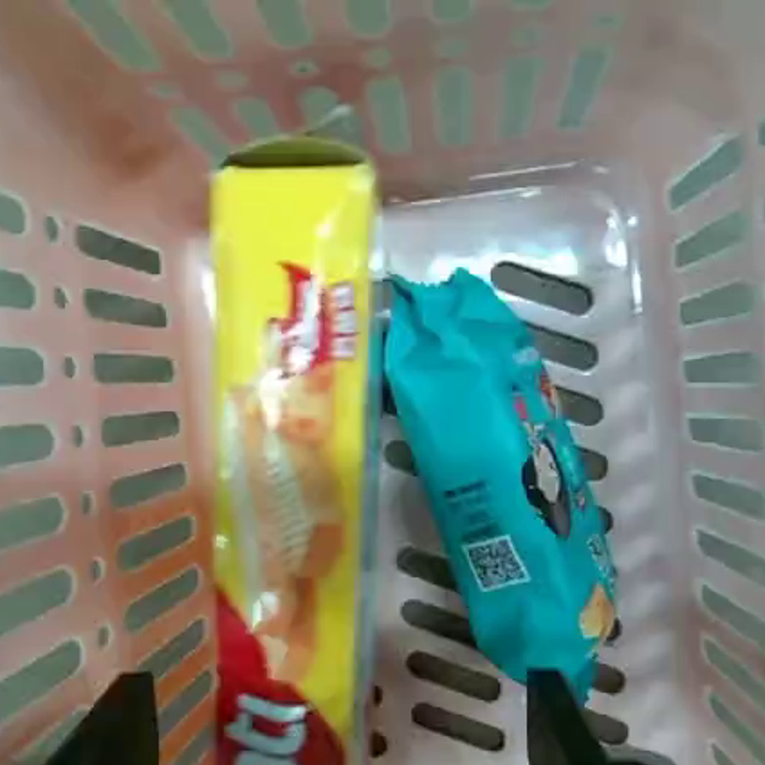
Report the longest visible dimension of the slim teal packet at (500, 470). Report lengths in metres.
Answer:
0.12 m.
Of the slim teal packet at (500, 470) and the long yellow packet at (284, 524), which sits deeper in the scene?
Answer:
The slim teal packet.
